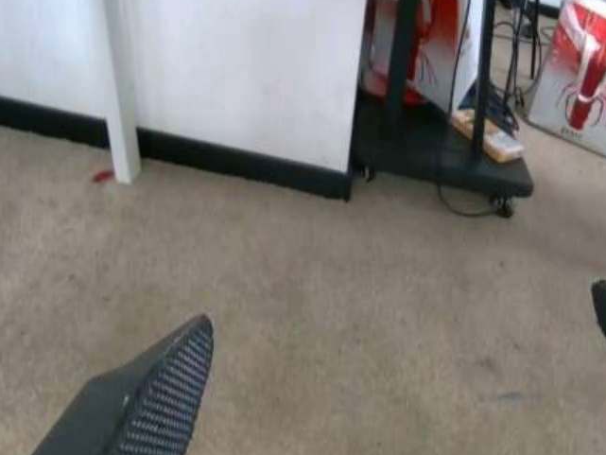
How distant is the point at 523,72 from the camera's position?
70.47 inches

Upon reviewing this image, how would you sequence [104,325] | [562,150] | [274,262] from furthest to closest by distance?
[562,150] → [274,262] → [104,325]

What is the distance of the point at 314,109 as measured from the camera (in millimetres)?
908

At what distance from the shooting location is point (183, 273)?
2.525 ft

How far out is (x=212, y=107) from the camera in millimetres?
938

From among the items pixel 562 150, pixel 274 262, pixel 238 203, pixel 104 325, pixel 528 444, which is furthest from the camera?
pixel 562 150

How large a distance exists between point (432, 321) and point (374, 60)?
569 mm

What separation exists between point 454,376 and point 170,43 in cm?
67.3

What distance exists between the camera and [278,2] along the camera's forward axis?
839 millimetres

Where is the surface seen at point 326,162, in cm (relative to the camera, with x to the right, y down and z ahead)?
(5.3, -9.7, 95.1)

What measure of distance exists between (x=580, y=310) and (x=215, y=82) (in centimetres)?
77.0

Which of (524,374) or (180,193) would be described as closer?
(524,374)

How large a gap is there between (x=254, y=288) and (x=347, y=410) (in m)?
0.233

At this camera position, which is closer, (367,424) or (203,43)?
(367,424)

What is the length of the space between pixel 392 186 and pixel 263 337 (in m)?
0.476

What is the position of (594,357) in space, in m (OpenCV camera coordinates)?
(0.506, 0.168, 0.725)

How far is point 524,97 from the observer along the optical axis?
1513 millimetres

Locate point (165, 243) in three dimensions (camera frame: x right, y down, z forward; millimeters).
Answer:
(-228, 23, 817)

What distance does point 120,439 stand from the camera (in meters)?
0.087

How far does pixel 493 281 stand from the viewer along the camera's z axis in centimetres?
83.7

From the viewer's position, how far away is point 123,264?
0.770m

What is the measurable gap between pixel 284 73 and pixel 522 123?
2.967 ft

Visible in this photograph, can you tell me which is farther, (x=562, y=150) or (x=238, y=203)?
(x=562, y=150)
